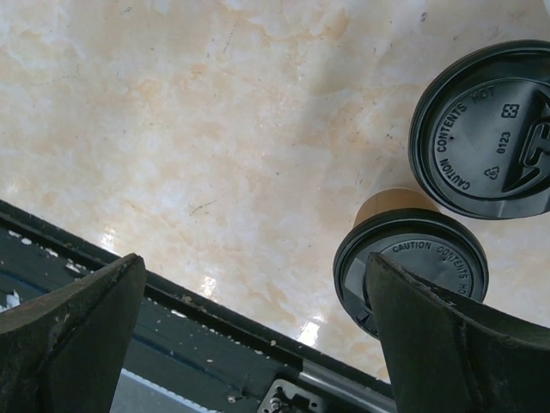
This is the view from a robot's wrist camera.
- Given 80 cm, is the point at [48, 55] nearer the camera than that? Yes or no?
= Yes.
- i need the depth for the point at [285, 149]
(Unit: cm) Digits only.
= 30.7
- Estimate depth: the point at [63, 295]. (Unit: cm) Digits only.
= 9.5
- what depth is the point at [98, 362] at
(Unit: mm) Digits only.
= 104
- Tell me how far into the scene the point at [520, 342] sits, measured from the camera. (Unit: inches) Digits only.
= 2.6
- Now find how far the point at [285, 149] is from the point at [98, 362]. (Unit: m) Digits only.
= 0.230
